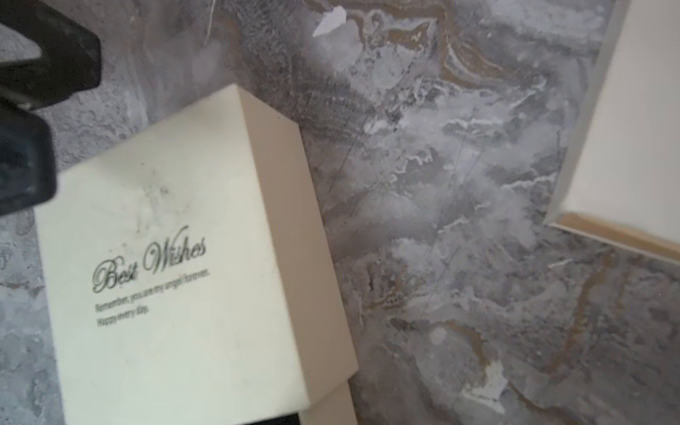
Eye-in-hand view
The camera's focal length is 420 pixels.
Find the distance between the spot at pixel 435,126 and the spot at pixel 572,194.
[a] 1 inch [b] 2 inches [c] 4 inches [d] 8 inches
[b]
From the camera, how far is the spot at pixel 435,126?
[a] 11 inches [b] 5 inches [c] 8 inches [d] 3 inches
[b]
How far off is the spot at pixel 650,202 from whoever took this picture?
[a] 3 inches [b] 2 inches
[a]
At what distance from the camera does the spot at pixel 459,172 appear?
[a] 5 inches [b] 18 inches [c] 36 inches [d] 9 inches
[a]
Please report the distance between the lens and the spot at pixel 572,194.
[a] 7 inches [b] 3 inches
[b]
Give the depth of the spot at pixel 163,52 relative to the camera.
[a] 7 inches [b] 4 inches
[a]
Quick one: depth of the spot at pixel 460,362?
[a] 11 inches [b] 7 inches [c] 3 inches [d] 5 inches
[d]
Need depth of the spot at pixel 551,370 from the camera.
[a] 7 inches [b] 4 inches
[b]
